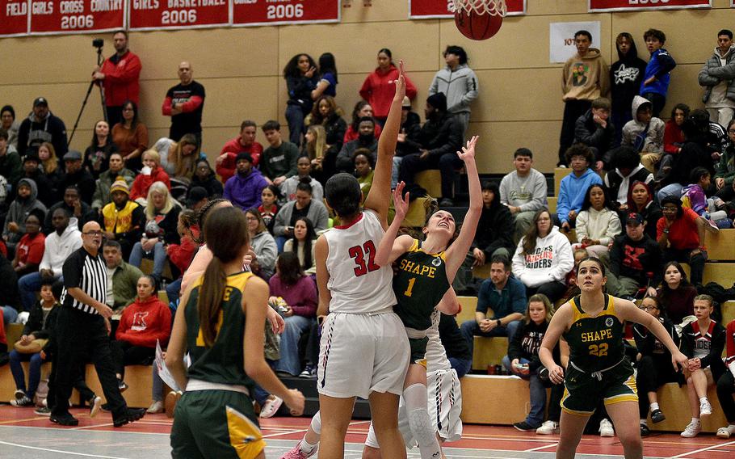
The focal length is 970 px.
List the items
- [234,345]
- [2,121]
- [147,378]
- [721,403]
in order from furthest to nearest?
[2,121], [147,378], [721,403], [234,345]

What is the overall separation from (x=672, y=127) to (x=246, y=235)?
10673 millimetres

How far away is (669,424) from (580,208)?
3315mm

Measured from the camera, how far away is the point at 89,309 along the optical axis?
9766 millimetres

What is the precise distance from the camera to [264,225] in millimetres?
12422

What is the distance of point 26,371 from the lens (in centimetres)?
1226

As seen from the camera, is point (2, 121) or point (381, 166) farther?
point (2, 121)

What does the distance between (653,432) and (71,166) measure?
950 centimetres

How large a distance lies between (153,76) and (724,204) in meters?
10.2

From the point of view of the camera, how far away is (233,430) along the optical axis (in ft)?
12.8

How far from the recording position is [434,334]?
6277 mm

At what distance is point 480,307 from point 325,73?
6.04m

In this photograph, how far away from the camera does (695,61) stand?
14.9 meters

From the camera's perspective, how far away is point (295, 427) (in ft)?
32.1

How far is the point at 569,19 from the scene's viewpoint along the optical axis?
1530 centimetres

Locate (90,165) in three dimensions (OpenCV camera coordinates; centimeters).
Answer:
(-447, -104, 1567)

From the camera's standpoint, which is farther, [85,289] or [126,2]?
[126,2]

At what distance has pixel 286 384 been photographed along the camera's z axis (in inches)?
428

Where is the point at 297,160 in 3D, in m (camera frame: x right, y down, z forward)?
(-1.04, -1.03, 14.46)

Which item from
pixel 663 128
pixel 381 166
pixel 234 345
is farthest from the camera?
pixel 663 128

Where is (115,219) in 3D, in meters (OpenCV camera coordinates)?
(-3.55, -0.14, 13.66)

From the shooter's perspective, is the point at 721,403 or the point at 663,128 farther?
the point at 663,128

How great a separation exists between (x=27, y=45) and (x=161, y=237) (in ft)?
23.1
